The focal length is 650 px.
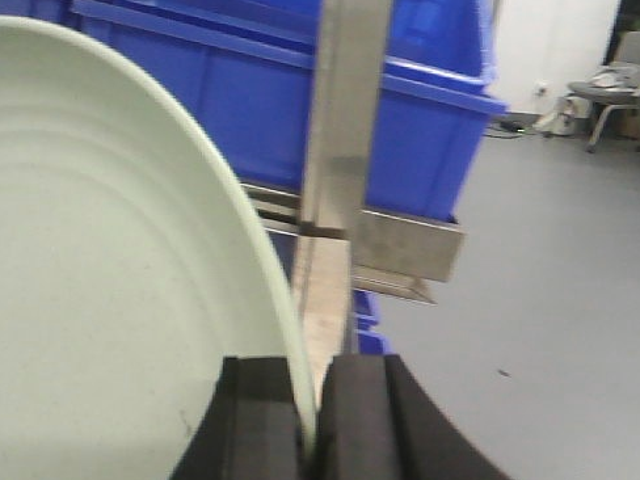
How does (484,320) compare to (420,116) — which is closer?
(420,116)

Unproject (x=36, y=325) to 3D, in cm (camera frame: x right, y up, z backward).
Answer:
(-7.7, -2.3, -17.5)

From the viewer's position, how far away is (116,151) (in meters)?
0.155

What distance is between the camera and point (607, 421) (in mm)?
1678

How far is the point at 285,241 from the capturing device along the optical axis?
0.650m

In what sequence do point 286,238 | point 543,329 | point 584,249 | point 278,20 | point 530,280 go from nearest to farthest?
point 286,238 → point 278,20 → point 543,329 → point 530,280 → point 584,249

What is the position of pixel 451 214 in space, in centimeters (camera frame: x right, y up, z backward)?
(15.3, 3.0, -75.2)

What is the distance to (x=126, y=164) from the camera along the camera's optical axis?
155 millimetres

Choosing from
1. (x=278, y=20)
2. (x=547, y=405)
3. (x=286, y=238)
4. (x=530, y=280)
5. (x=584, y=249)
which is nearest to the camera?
(x=286, y=238)

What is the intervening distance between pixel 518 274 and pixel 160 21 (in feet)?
6.889

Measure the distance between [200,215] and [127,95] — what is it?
0.101 feet

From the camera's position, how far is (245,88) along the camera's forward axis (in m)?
0.683

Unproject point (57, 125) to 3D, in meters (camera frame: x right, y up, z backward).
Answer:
(-0.065, 0.029, -0.160)

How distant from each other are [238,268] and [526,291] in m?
2.356

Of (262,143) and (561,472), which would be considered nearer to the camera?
(262,143)

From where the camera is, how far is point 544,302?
2290mm

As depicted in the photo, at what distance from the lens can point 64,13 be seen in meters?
0.707

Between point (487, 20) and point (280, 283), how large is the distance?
75.4 centimetres

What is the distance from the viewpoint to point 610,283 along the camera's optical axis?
98.04 inches

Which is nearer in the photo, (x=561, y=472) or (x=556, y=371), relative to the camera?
(x=561, y=472)

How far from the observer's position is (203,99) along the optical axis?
0.686m

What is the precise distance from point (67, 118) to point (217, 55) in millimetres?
537
